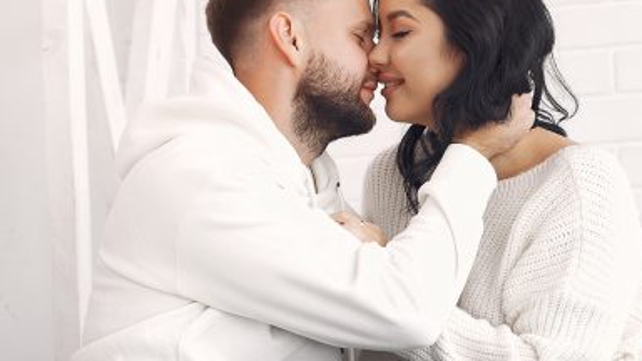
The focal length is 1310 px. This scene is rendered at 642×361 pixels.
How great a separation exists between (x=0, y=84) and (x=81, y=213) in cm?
28

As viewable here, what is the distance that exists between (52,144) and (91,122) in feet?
0.96

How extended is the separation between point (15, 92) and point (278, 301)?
0.96 meters

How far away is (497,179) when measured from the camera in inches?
79.3

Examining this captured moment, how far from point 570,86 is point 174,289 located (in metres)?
1.41

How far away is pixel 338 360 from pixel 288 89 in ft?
1.39

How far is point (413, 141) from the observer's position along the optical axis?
219 centimetres

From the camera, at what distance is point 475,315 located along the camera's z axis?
1964 millimetres

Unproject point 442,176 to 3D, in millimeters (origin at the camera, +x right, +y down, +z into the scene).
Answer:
(167, -6, 1792)

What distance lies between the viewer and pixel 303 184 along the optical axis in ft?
6.10

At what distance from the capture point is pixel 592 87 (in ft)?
9.33

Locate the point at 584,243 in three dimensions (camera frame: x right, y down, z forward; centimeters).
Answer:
(37, 9, 185)

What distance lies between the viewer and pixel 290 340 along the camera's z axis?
1746mm

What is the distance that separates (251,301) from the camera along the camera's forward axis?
1.66 meters

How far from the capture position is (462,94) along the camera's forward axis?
6.39ft

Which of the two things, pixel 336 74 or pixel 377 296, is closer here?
pixel 377 296

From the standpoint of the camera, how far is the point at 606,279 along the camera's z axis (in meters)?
1.83

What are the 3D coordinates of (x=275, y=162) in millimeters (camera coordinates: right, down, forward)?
(-63, -24, 1789)

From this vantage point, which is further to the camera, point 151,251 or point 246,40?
point 246,40

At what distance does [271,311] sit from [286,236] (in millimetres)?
97

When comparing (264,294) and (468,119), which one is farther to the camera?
(468,119)
